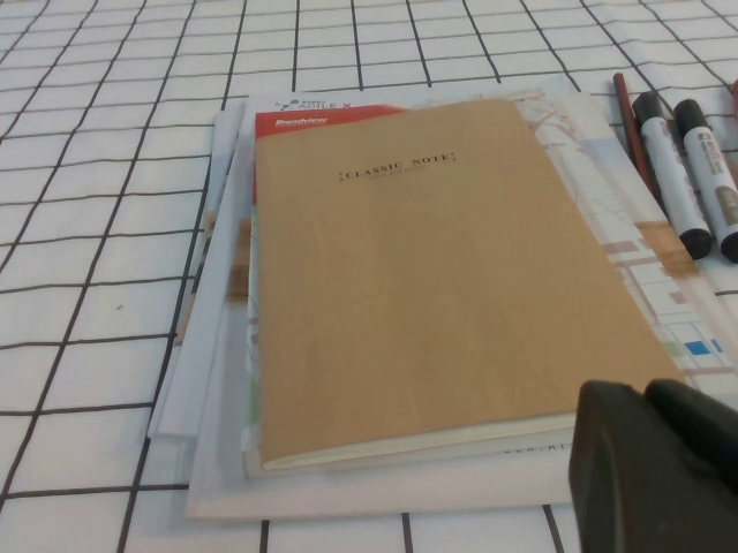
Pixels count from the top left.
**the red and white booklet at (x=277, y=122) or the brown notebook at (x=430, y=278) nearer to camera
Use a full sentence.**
Between the red and white booklet at (x=277, y=122) and the brown notebook at (x=430, y=278), the lens is nearest to the brown notebook.

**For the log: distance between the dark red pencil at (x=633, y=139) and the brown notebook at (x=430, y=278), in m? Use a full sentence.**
As the crow flies, the dark red pencil at (x=633, y=139) to the brown notebook at (x=430, y=278) is 0.196 meters.

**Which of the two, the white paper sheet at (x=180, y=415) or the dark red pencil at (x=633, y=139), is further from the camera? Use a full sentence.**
Of the two, the white paper sheet at (x=180, y=415) and the dark red pencil at (x=633, y=139), the farther is the dark red pencil.

